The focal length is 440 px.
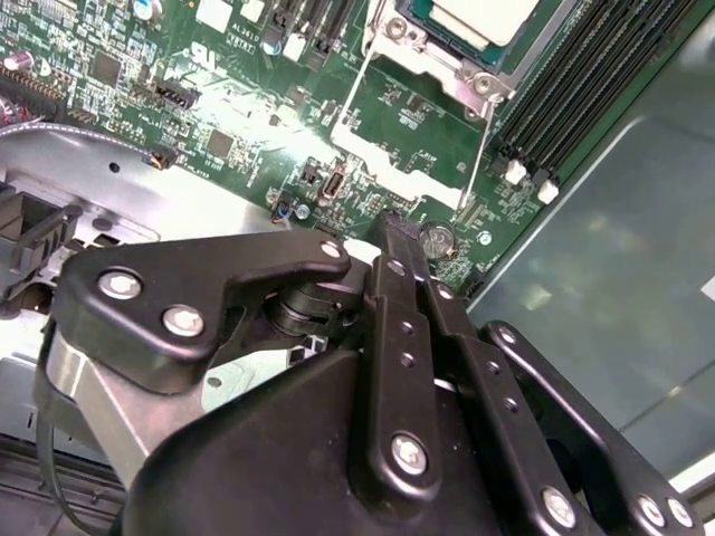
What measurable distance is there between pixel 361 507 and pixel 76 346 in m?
0.05

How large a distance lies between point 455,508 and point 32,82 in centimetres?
24.5

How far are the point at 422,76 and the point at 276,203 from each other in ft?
0.32

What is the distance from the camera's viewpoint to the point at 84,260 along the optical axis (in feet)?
0.24

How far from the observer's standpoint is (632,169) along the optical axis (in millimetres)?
193

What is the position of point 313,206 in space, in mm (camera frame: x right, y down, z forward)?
(-23, -31, 236)

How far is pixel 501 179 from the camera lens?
228mm

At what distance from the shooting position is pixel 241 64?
0.20 meters

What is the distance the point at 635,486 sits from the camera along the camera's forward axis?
3.42 inches

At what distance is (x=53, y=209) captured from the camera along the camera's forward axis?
0.612 feet

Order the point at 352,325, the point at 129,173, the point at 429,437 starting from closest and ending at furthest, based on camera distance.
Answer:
the point at 429,437 < the point at 352,325 < the point at 129,173

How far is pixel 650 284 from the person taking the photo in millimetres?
160

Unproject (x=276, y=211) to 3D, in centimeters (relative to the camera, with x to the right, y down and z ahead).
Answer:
(-4.1, -2.7, 23.0)

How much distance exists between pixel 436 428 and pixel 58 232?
18.0 cm

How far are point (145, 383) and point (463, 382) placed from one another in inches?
2.46

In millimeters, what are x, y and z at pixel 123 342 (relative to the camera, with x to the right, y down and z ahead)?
(-35, 12, 67)

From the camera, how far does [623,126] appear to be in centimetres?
20.7

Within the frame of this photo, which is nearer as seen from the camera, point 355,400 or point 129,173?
point 355,400

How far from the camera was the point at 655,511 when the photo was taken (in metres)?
0.08

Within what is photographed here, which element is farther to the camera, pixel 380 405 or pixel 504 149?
pixel 504 149

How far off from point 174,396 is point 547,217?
210 millimetres

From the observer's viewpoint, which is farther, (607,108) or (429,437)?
(607,108)

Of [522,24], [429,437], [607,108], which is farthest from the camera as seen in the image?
[607,108]
